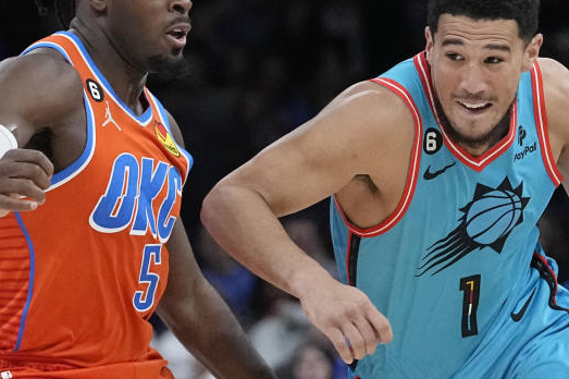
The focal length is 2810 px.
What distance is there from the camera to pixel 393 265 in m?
7.91

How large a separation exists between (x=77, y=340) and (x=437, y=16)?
130 centimetres

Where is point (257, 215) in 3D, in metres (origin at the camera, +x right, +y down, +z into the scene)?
(-0.07, 0.07, 7.24)

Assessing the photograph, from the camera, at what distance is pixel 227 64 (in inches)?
840

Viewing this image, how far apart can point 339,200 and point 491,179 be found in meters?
0.44

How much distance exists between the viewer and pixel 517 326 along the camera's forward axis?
7.95 meters

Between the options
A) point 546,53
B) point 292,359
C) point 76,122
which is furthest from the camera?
point 546,53

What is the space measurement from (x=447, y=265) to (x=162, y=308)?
0.94m

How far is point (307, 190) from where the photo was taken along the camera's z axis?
7.45 m

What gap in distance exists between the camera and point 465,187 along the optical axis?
25.4 ft

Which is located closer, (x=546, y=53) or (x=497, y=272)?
(x=497, y=272)

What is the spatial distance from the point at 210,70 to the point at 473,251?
535 inches

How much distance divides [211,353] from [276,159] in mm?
1080

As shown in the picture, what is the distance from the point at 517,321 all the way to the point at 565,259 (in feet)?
26.6

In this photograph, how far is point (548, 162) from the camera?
8.05 metres

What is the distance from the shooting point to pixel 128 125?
7495mm

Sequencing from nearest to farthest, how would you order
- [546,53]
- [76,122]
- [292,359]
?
[76,122] → [292,359] → [546,53]

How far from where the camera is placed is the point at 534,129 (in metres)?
7.96

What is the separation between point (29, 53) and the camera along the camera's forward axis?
7.21 meters

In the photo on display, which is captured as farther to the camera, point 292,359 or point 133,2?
point 292,359

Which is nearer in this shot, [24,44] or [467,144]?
[467,144]

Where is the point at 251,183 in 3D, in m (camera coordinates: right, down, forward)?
(-0.09, -0.02, 7.37)

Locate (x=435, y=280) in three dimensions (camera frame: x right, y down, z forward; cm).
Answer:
(42, 25, 787)
